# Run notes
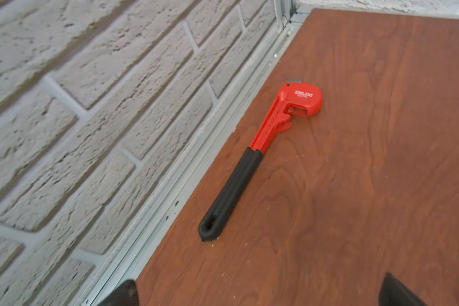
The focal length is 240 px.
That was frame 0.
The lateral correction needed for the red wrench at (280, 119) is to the right.
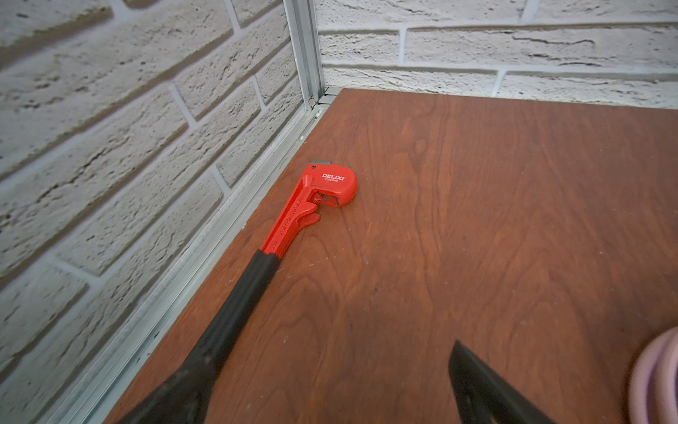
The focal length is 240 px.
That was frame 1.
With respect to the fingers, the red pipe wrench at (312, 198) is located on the left.
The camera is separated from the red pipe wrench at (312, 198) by 237 mm.
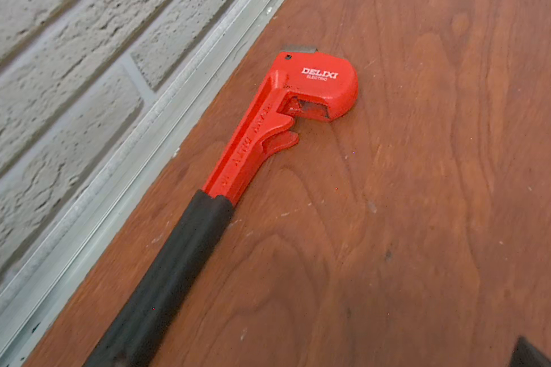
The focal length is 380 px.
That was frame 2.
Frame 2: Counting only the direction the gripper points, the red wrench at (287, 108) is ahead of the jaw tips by 161 mm.
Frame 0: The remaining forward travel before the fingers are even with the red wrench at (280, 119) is 227 mm.
